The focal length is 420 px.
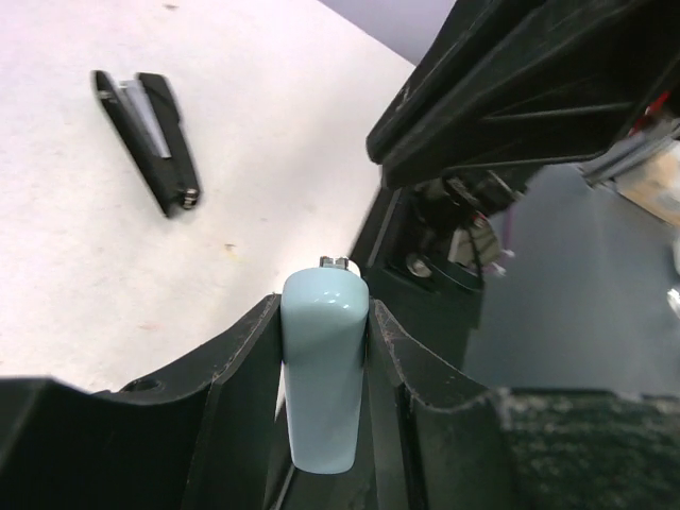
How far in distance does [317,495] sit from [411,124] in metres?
0.30

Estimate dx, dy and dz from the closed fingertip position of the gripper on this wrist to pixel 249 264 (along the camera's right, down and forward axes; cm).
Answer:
(-7.7, -1.3, 23.9)

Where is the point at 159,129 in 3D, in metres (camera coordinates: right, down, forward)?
(-0.164, -0.121, 0.383)

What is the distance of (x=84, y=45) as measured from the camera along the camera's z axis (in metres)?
0.42

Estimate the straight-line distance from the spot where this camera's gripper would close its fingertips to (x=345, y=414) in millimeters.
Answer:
41

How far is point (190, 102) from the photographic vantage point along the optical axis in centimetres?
43.8

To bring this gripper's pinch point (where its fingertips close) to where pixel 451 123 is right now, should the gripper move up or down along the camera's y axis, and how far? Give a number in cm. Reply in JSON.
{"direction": "up", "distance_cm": 5.7}

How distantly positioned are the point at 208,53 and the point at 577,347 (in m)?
0.56

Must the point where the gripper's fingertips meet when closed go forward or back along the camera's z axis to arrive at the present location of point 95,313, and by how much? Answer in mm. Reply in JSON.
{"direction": "forward", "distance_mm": 172}

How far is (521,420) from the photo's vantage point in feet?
0.10

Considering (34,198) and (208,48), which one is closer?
(34,198)

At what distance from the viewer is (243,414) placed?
9.1 cm

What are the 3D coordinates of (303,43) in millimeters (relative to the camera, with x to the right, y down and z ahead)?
(-45, -285, 546)

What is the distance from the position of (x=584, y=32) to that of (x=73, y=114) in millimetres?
422

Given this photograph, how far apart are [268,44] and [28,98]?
0.27 meters

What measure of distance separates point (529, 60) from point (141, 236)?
33.6 cm

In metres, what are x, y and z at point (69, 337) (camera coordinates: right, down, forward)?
(-0.200, 0.058, 0.308)

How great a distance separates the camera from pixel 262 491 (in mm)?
113

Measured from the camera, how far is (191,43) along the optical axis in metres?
0.47

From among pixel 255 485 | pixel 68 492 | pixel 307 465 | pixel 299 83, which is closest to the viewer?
pixel 68 492

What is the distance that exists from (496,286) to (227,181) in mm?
332

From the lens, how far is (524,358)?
1.549 feet

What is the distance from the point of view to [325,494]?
0.33 metres

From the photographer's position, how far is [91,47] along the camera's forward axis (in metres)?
0.42

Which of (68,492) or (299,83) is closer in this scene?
(68,492)

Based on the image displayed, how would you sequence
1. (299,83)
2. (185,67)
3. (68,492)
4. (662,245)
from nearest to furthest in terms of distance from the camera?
(68,492) < (185,67) < (299,83) < (662,245)

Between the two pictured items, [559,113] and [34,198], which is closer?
[559,113]
